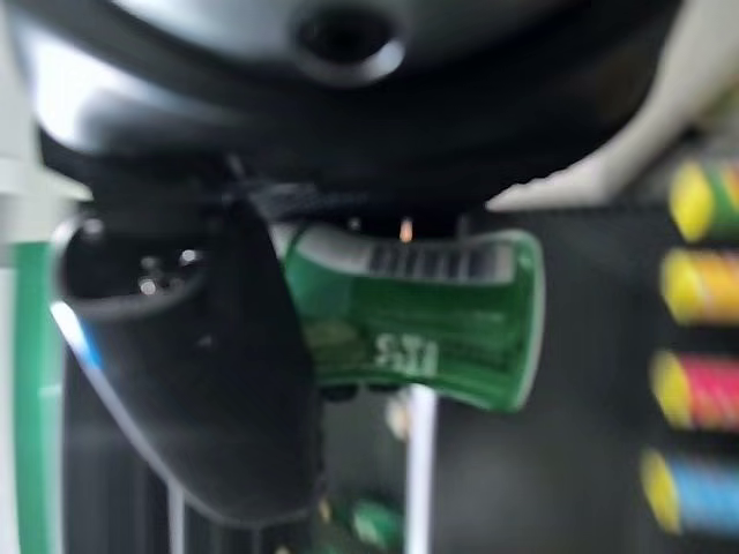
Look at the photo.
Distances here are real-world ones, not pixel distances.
| Euclidean distance pixel [330, 212] to pixel [341, 360] | 34mm. |
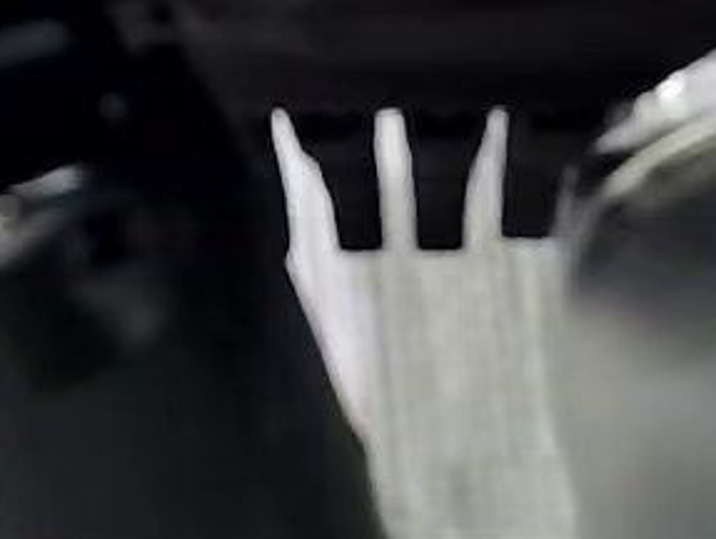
| Euclidean distance pixel [178, 245] to pixel [245, 530] | 27mm. |
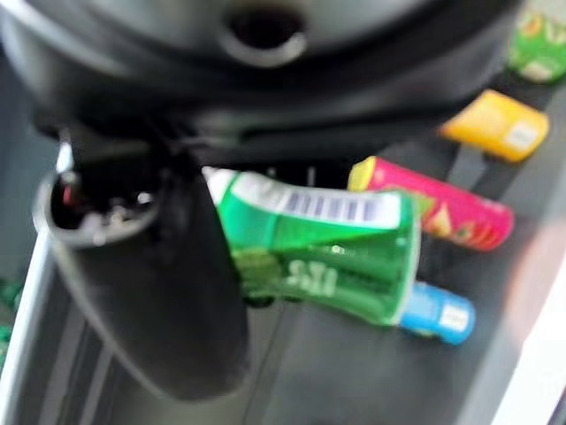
| Euclidean distance pixel [440, 320] to pixel [163, 383] | 316mm. |
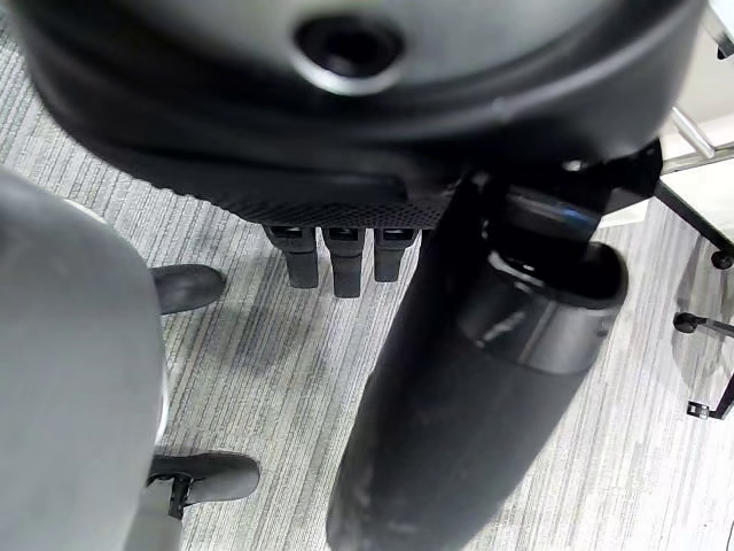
| Euclidean distance pixel [356, 434] to pixel [296, 261] | 84mm. |
